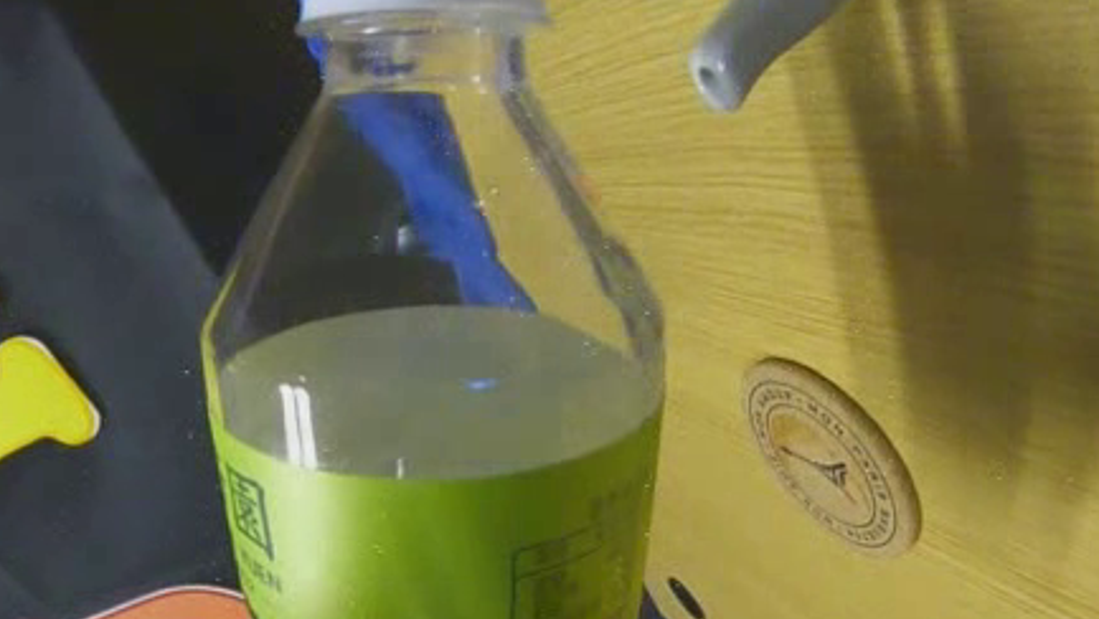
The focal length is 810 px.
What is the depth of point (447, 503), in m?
0.08
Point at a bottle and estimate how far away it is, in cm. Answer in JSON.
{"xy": [432, 333], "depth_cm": 8.4}
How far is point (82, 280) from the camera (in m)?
0.58
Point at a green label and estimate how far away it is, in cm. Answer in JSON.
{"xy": [445, 587], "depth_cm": 8.5}
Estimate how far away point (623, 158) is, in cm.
31.1
